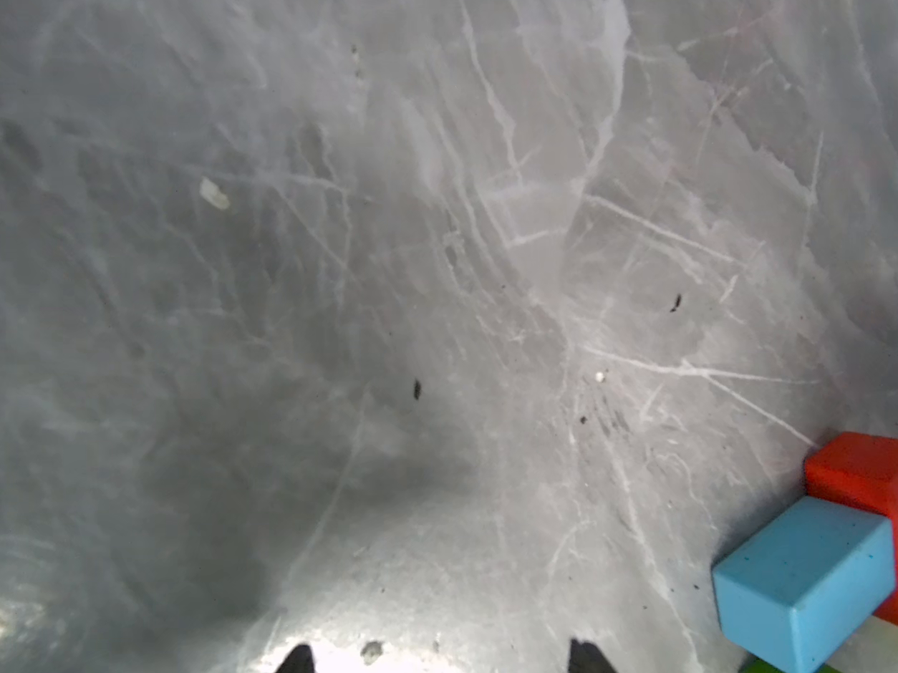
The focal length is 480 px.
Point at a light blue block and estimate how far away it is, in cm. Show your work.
Position in the image: (807, 576)
Endpoints: (739, 645), (868, 513)
Apparent span = √((868 - 739)² + (645 - 513)²) = 185 px
Physical span ≈ 6.3 cm
Distance from the camera = focal length × physical span / apparent span = 480 × 6.3 / 185 = 16.3 cm
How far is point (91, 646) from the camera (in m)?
0.09
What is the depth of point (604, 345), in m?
0.14
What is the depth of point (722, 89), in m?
0.15
